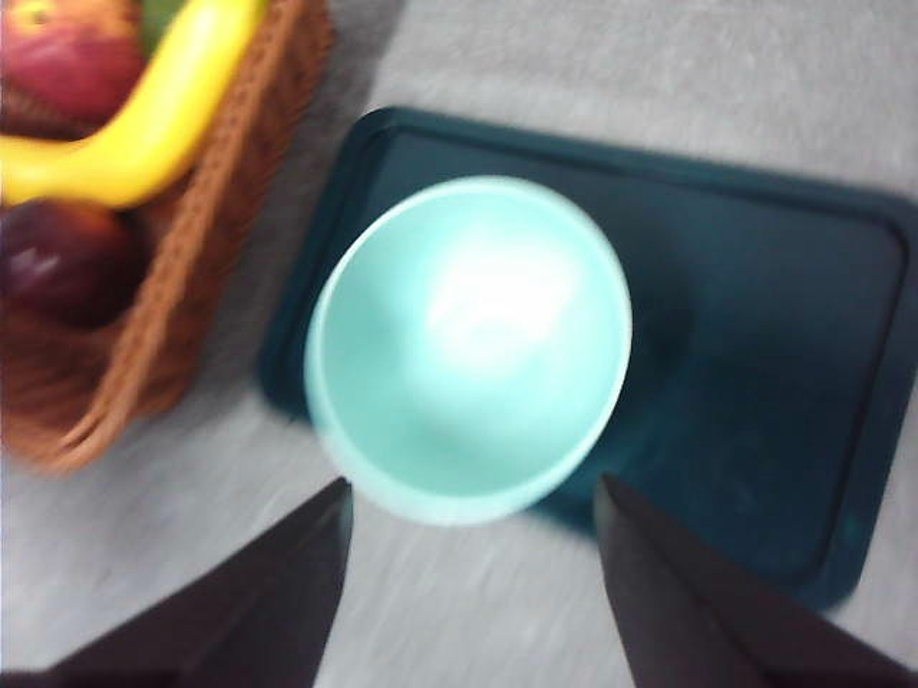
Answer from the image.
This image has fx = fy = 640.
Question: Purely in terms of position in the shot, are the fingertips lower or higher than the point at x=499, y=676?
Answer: higher

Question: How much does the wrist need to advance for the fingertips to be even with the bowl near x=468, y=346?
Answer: 0.162 metres

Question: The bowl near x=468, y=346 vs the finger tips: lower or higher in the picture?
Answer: higher

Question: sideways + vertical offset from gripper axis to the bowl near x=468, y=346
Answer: 0.002 metres left, 0.033 metres down

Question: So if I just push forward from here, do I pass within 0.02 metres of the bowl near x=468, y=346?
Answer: no

